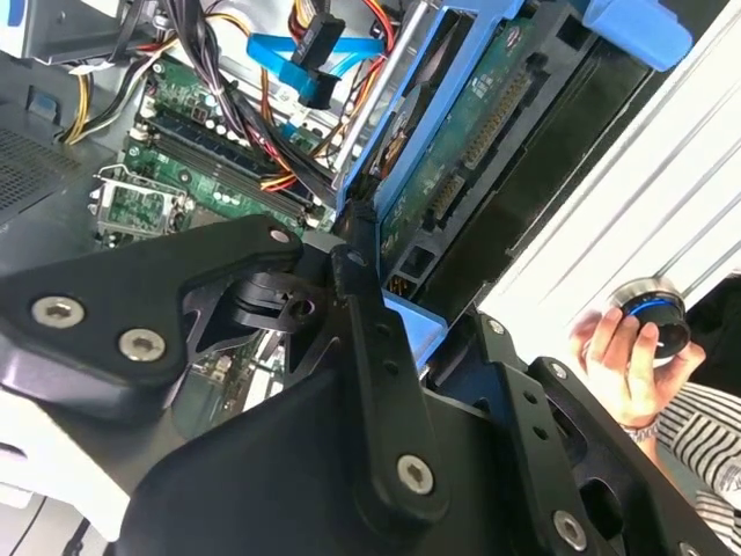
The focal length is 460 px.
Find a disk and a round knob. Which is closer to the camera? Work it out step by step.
Disk: pixel (463, 151), depth: about 11.2 cm
Round knob: pixel (651, 313), depth: about 42.3 cm
Compare the depths: 11.2 < 42.3
Closer: disk
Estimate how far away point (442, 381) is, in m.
0.132
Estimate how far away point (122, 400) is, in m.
0.061
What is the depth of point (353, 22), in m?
0.337
